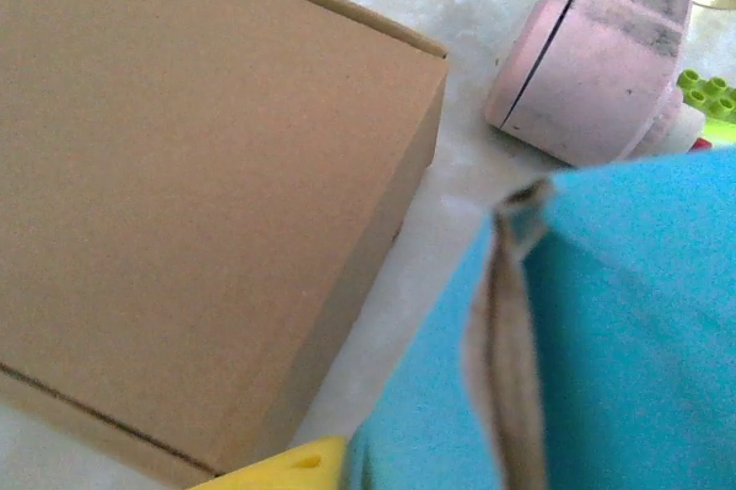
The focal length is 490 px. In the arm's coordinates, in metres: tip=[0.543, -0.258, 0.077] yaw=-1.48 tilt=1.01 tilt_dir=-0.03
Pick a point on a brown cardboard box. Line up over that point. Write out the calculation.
Brown cardboard box: at (208, 155)
Spot straight below the gripper: (369, 464)
Gap right in the image ≈ -0.044 m
Gap up in the image ≈ 0.073 m
Image right, in the arm's axes = (cos(yaw), sin(yaw)) = (cos(-1.48), sin(-1.48)) = (0.091, -0.996)
Image up, in the arm's axes = (-sin(yaw), cos(yaw)) = (0.996, 0.091)
Move = gap right * image right + gap up * image up = -0.044 * (0.091, -0.996) + 0.073 * (0.996, 0.091) = (0.069, 0.050) m
New position = tip + move = (0.543, -0.258) + (0.069, 0.050) = (0.612, -0.208) m
Length of the move = sqrt(0.069^2 + 0.050^2) = 0.085 m
Lined up before the move (within 0.02 m)? 0.085 >= 0.02, so no
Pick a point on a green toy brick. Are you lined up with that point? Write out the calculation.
Green toy brick: at (732, 114)
Spot straight below the gripper: (369, 464)
Gap right in the image ≈ 0.198 m
Gap up in the image ≈ 0.185 m
Image right, in the arm's axes = (cos(yaw), sin(yaw)) = (cos(-1.48), sin(-1.48)) = (0.091, -0.996)
Image up, in the arm's axes = (-sin(yaw), cos(yaw)) = (0.996, 0.091)
Move = gap right * image right + gap up * image up = 0.198 * (0.091, -0.996) + 0.185 * (0.996, 0.091) = (0.202, -0.180) m
New position = tip + move = (0.543, -0.258) + (0.202, -0.180) = (0.745, -0.438) m
Length of the move = sqrt(0.202^2 + (-0.180)^2) = 0.271 m
Lined up (within 0.02 m)? 0.271 >= 0.02, so no
